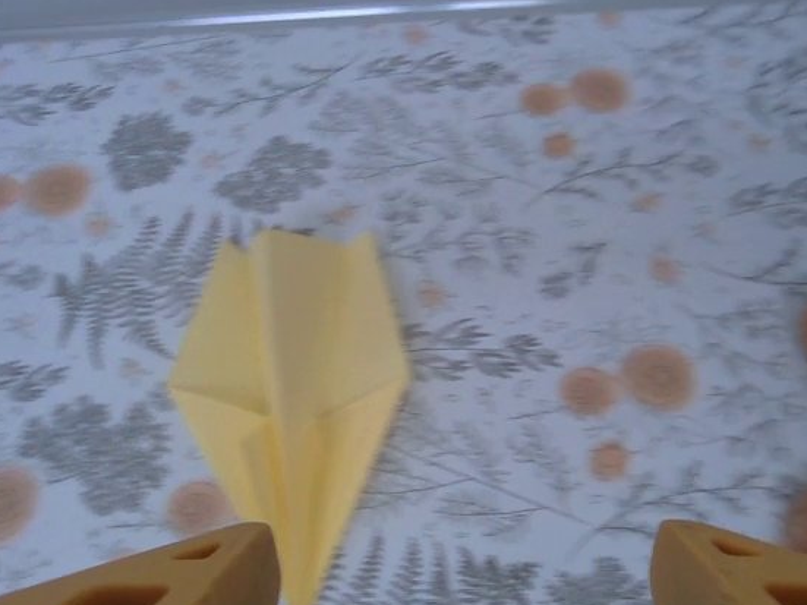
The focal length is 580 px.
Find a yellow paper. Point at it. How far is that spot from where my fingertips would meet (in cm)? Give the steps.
Where the fingertips would meet: pixel (465, 552), depth ≈ 9.4 cm
Yellow paper: pixel (289, 380), depth ≈ 29.0 cm
Ahead = object depth − fingertip depth = 29.0 − 9.4 = 19.6 cm
Right of the fingertips ≈ -8.7 cm
Down from the fingertips ≈ -1.5 cm
Straight-line distance = √(ahead² + right² + down²) = √(19.6² + (-8.7)² + (-1.5)²) = 21.5 cm
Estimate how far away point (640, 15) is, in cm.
41.4
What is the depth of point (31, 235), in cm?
35.6
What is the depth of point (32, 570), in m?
0.29
